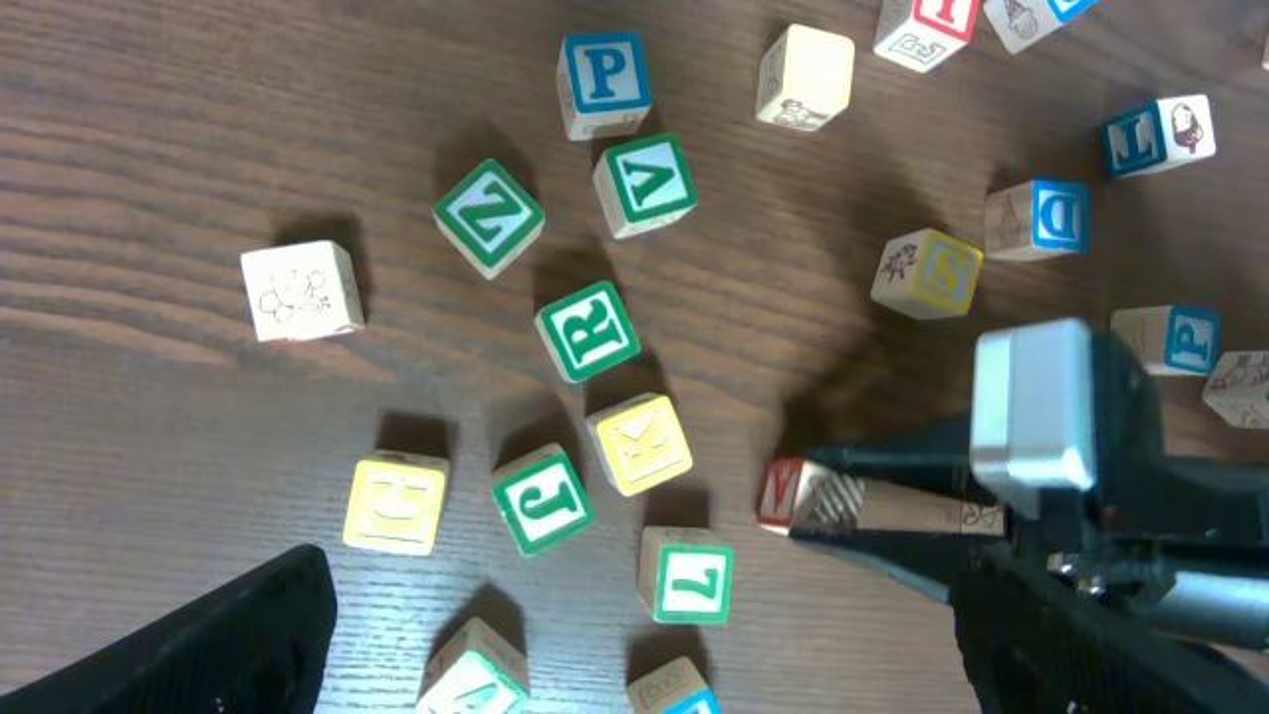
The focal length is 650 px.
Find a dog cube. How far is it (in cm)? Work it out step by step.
Pixel: (399, 478)
Opposite edges: (351, 495), (441, 510)
Apparent size = √((441 − 351)² + (510 − 495)²) = 91 px
Actual size ≈ 3.1 cm
Distance = focal length × actual size / apparent size = 650 × 3.1 / 91 = 22.1 cm
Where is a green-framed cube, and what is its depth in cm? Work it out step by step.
Pixel: (490, 219)
Opposite edges: (459, 186), (520, 251)
Apparent size = √((520 − 459)² + (251 − 186)²) = 89 px
Actual size ≈ 3.2 cm
Distance = focal length × actual size / apparent size = 650 × 3.2 / 89 = 23.4 cm
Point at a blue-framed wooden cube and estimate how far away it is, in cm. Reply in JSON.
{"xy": [1038, 211], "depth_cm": 28.5}
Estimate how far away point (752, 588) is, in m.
0.284
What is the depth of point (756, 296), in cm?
28.7
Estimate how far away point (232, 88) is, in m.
0.242
